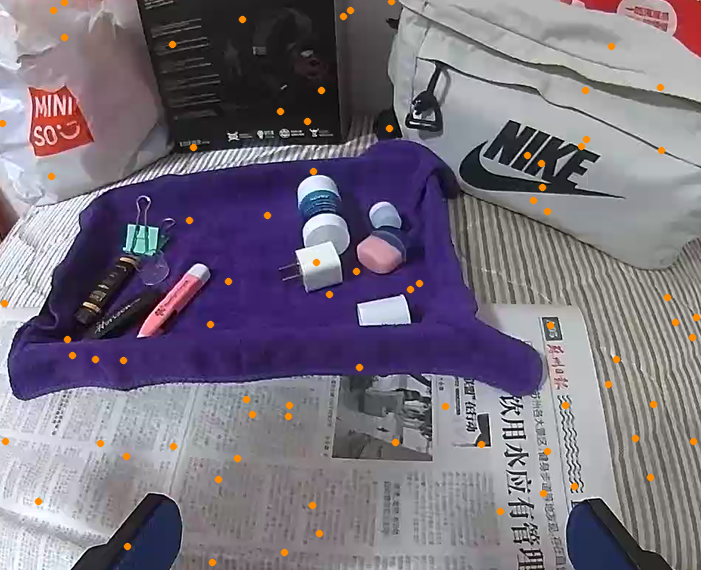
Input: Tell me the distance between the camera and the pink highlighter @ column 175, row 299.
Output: roughly 33.3 centimeters
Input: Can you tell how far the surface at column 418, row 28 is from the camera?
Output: roughly 36.4 centimeters
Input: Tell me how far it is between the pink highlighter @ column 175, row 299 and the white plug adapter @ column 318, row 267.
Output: roughly 11.4 centimeters
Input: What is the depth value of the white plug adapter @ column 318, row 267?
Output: roughly 32.8 centimeters
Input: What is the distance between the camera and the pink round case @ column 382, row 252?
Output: roughly 34.4 centimeters
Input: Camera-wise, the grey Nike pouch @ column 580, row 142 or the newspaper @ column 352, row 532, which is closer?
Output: the newspaper
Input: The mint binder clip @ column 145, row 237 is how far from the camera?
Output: roughly 38.8 centimeters
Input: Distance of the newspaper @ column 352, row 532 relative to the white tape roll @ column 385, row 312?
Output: roughly 13.6 centimeters
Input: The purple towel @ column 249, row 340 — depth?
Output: roughly 27.6 centimeters
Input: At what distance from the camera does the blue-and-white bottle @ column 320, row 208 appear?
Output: roughly 35.9 centimeters
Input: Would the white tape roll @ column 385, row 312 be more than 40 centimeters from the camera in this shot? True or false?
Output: false
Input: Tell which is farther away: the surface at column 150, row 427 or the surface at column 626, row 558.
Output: the surface at column 150, row 427
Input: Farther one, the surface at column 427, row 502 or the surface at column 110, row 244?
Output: the surface at column 110, row 244
